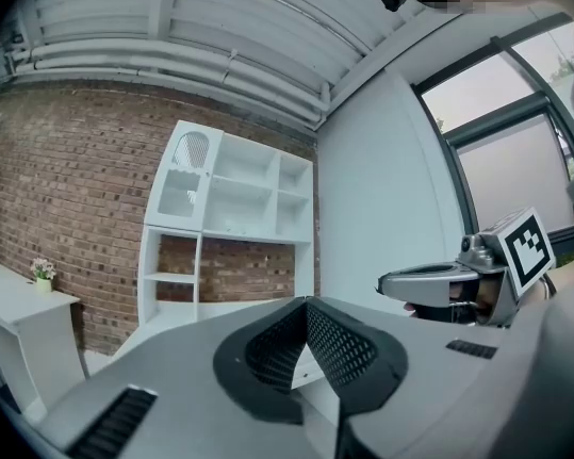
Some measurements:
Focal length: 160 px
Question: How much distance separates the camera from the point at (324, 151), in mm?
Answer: around 1598 mm

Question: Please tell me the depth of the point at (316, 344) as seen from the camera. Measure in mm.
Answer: around 86 mm

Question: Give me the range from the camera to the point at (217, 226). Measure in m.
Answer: around 1.088 m

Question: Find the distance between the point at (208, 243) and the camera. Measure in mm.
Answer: around 1107 mm

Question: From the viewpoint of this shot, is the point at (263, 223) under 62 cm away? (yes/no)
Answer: no

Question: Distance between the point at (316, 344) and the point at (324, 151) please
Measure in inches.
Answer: around 71.3 in

